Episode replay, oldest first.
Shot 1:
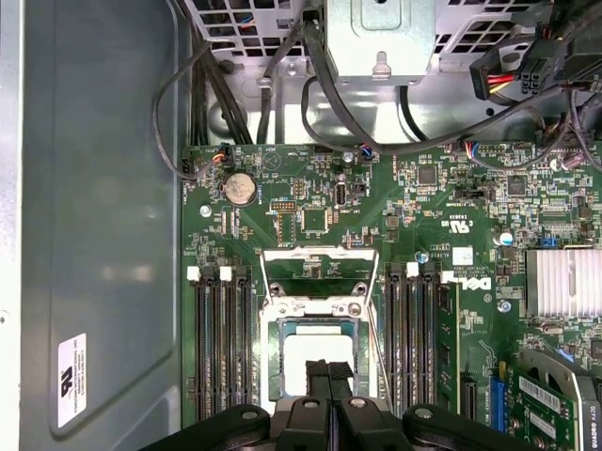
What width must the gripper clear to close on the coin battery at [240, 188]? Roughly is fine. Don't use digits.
two centimetres

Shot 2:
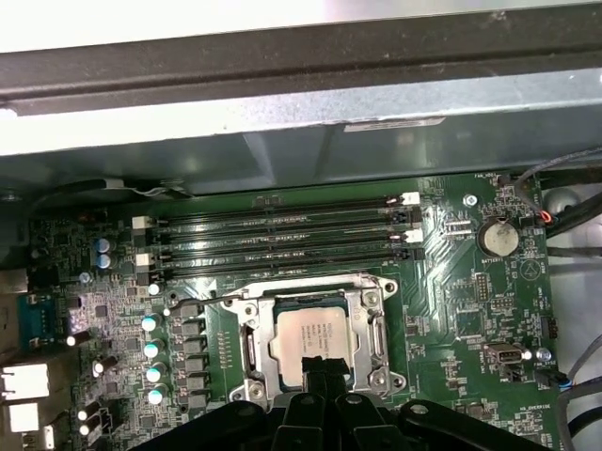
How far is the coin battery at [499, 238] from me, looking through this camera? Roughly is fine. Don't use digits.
twenty-one centimetres

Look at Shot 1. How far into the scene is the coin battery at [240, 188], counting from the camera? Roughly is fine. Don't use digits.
twenty-four centimetres

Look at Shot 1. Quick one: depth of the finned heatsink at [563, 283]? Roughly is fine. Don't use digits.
twenty-three centimetres

